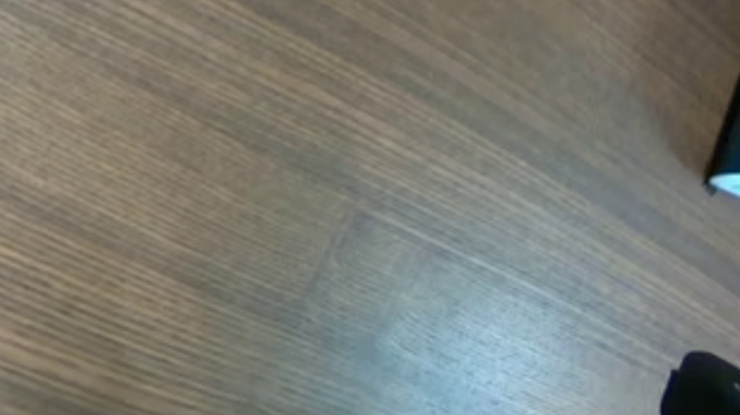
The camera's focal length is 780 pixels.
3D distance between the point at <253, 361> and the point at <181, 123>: 4 in.
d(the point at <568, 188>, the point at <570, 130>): 1 in.
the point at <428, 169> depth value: 12 in.
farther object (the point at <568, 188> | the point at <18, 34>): The point at <568, 188>.
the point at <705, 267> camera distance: 15 in.
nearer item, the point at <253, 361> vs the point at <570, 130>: The point at <253, 361>.
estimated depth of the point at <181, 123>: 10 in.
